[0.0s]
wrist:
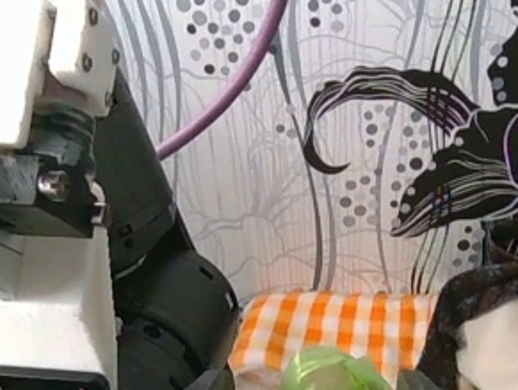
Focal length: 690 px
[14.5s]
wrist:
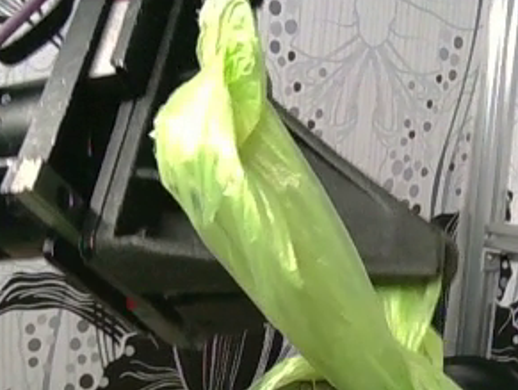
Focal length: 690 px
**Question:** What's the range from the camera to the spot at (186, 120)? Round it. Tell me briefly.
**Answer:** Approximately 13 cm.

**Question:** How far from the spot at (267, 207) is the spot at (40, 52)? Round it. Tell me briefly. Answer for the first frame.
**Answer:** 72 cm or so.

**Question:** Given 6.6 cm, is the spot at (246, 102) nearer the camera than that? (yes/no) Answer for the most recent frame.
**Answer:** no

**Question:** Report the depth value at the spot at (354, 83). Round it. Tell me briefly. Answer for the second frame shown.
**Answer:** That's 80 cm.

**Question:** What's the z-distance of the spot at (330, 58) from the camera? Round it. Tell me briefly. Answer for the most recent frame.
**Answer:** Roughly 79 cm from the viewpoint.

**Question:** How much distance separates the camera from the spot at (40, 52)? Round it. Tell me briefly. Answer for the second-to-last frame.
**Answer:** The depth is 13 cm.

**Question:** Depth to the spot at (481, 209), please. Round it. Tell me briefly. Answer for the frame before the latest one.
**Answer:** About 80 cm from the camera.

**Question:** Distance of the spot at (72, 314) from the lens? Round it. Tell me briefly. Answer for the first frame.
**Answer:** 14 cm.

